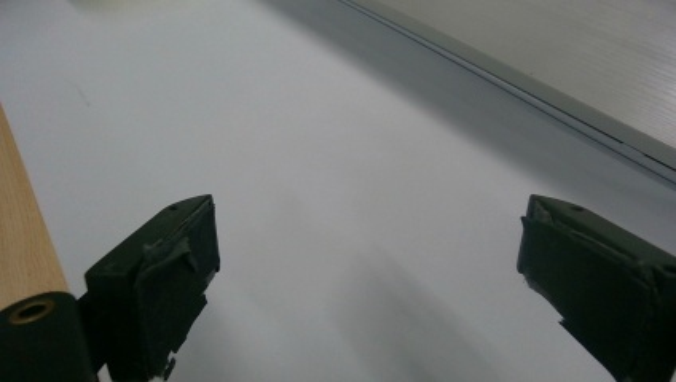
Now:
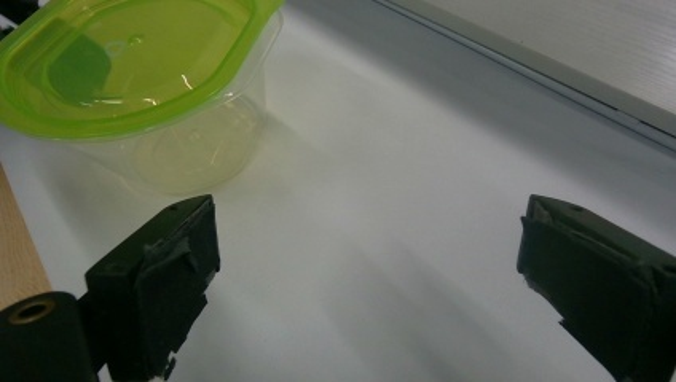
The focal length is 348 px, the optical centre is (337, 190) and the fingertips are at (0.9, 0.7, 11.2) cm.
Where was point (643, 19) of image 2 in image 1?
[646, 57]
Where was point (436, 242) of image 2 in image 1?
[433, 250]
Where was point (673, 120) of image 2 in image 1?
[674, 154]
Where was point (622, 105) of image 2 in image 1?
[628, 139]
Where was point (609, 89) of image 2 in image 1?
[615, 123]
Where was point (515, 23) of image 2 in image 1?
[524, 54]
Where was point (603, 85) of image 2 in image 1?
[609, 118]
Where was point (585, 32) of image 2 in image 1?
[592, 67]
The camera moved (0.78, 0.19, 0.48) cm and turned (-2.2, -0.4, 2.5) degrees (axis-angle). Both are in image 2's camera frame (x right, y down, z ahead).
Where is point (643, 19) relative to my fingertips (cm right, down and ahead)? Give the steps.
In image 1: (646, 57)
Lens distortion: small
Without the rotation = (646, 57) rotated by (2.2, 0.4, -2.5) degrees = (649, 27)
Shift in y = 27 - 19 = 8 px, too small to triangulate
Depth by eye ≈ 18.4 cm
Right of the camera = (x - centre x) × depth / focal length = (643 - 337) × 18.4 / 348 = 16.2 cm
Down from the camera = (y - centre y) × depth / focal length = (19 - 190) × 18.4 / 348 = -9.0 cm
Offset = (right, down, depth) - fingertips = (16.2, -9.0, 18.4) - (0.9, 0.7, 11.2) = (15.3, -9.7, 7.2) cm
Between the fingers? no
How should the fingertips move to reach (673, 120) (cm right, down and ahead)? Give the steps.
In image 1: (674, 154)
Lens distortion: small
Without the rotation = (674, 154) rotated by (2.2, 0.4, -2.5) degrees = (678, 125)
Shift in x = 678 - 673 = 5 px, too small to triangulate
Depth by eye ≈ 15.2 cm
Right of the camera = (x - centre x) × depth / focal length = (673 - 337) × 15.2 / 348 = 14.7 cm
Down from the camera = (y - centre y) × depth / focal length = (120 - 190) × 15.2 / 348 = -3.1 cm
Offset = (right, down, depth) - fingertips = (14.7, -3.1, 15.2) - (0.9, 0.7, 11.2) = (13.8, -3.8, 4.0) cm
Between the fingers? no
